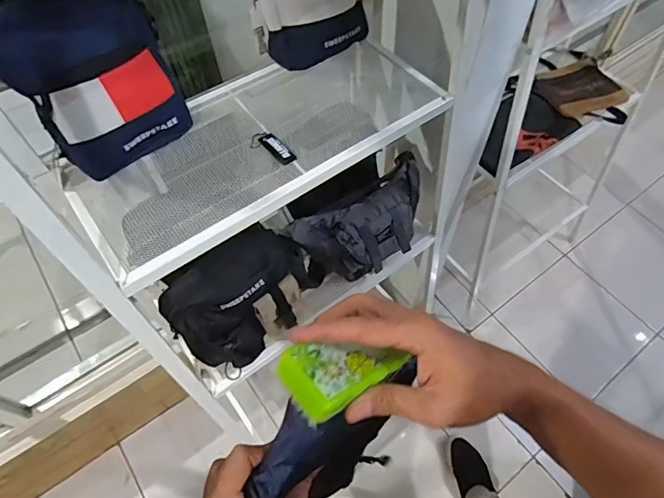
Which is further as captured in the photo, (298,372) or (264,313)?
(264,313)

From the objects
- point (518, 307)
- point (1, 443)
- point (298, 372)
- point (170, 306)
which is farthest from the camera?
point (518, 307)

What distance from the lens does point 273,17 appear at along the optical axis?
26.72 inches

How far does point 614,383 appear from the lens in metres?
1.464

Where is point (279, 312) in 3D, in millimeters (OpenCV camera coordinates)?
(-85, 105, 751)

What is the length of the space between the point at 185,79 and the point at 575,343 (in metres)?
1.456

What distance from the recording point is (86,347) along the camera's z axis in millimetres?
1570

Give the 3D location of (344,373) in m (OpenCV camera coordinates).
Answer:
(0.008, 0.083, 0.299)

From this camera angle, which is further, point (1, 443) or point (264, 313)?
point (1, 443)

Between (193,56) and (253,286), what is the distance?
702 millimetres

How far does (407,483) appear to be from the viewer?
52.91 inches

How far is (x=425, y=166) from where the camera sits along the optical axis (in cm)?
97.0

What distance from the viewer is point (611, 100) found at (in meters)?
1.147

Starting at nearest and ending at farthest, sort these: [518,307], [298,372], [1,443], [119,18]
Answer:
[298,372]
[119,18]
[1,443]
[518,307]

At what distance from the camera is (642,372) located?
1.465 metres

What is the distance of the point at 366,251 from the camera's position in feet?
2.819

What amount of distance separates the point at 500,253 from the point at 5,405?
143.8 centimetres

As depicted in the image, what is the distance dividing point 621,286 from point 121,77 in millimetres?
1890

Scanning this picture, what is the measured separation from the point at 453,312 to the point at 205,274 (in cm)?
108.4

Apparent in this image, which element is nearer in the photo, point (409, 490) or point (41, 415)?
point (41, 415)

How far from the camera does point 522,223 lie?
70.06 inches

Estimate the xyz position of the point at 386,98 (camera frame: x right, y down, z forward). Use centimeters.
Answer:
(11.7, -32.4, 97.2)

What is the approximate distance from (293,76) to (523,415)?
2.048 feet
